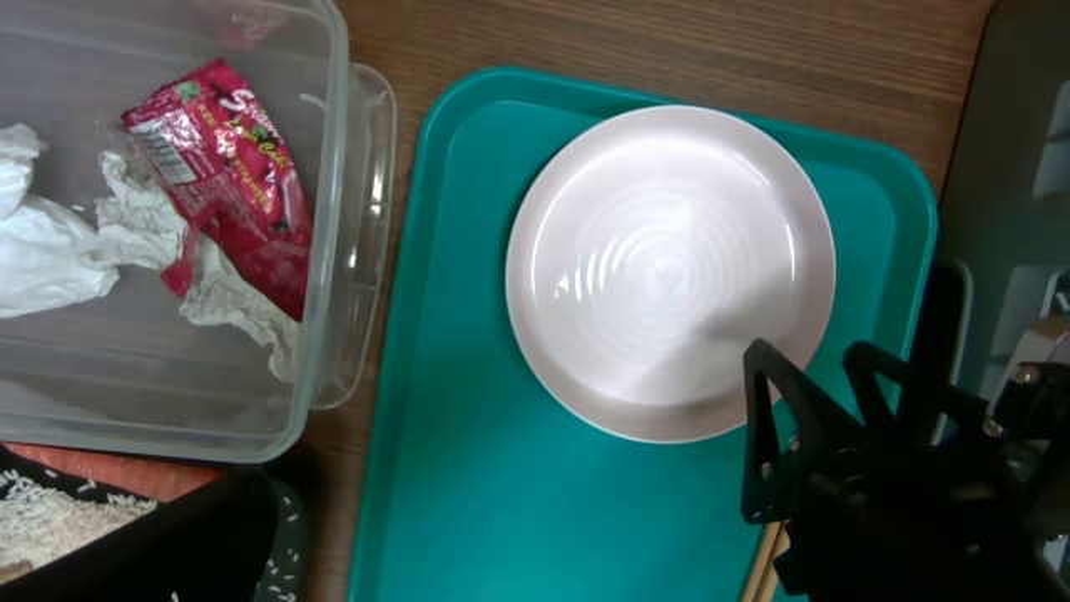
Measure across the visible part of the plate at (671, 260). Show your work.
Physical size ≈ 18.7 cm
Edge pixels: (549, 390), (787, 153)
Apparent size = sqrt((787 - 549)^2 + (390 - 153)^2) = 336 px
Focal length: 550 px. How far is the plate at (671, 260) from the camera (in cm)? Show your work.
Depth = focal length * physical size / apparent size = 550 * 18.7 / 336 = 30.6 cm
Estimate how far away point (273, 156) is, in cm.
28.0
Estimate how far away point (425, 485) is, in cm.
32.2
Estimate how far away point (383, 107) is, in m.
0.299
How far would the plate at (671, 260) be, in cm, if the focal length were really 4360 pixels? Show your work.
Depth = focal length * physical size / apparent size = 4360 * 18.7 / 336 = 242.7 cm
